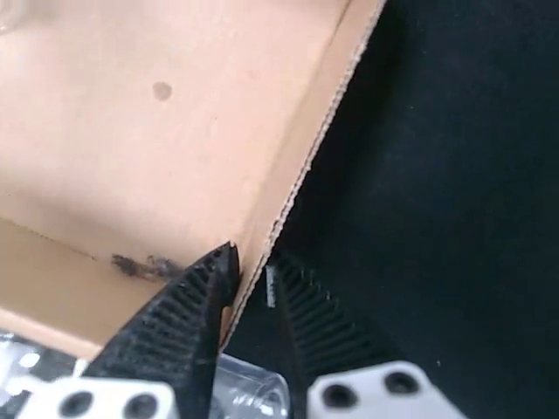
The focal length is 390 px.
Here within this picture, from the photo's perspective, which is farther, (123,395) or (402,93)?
(402,93)

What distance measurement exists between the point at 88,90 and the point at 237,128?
5.2cm

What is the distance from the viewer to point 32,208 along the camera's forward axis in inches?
5.57

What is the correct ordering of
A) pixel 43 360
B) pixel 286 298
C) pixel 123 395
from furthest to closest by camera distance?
1. pixel 43 360
2. pixel 286 298
3. pixel 123 395

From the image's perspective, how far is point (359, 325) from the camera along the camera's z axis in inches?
3.76

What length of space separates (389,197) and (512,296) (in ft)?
0.220

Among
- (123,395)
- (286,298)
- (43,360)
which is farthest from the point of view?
(43,360)

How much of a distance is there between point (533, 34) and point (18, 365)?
229mm

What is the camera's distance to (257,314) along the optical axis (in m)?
0.154

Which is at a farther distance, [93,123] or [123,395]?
[93,123]

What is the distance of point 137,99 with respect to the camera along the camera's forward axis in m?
0.139

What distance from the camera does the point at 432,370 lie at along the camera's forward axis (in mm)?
164

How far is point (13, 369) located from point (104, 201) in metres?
0.071

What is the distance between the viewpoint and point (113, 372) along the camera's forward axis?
83 millimetres

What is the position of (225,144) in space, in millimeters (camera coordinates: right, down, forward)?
(-23, -24, 143)

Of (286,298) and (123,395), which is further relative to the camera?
(286,298)

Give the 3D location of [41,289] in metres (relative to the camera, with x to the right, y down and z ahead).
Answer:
(-0.074, 0.024, 0.119)

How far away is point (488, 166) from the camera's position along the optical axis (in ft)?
0.506

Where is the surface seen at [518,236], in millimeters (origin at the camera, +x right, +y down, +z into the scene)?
(93, 11, 160)

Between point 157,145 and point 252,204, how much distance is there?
0.040 m

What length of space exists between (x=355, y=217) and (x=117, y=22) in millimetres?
109

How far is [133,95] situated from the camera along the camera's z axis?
13.9cm

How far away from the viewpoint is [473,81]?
0.149 meters
